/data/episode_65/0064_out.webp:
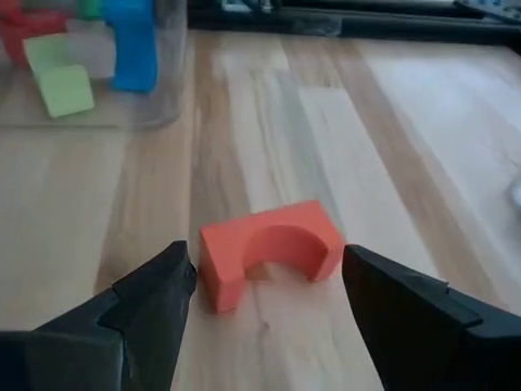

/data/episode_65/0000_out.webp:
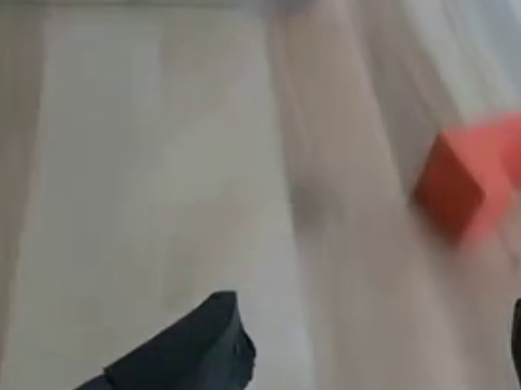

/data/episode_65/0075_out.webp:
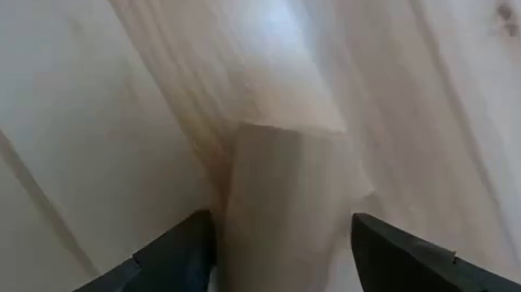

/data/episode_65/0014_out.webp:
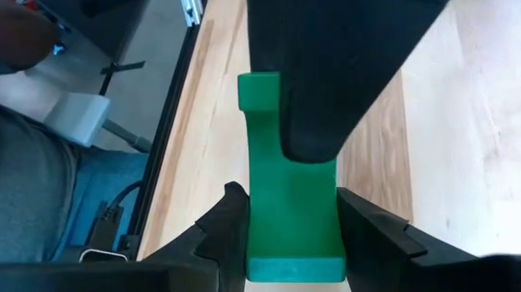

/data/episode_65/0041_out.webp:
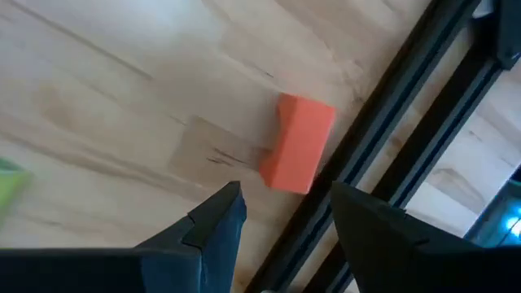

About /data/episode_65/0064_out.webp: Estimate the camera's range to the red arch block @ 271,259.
18cm
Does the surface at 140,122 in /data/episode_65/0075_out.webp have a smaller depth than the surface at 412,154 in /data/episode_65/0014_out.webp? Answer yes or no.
yes
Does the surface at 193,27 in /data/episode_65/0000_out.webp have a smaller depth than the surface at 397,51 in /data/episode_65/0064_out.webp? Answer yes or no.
yes
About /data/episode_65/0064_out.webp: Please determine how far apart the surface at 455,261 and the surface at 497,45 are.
35cm
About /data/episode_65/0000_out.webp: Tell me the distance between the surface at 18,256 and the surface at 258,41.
13cm
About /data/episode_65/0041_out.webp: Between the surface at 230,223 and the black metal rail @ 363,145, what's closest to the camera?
the surface at 230,223
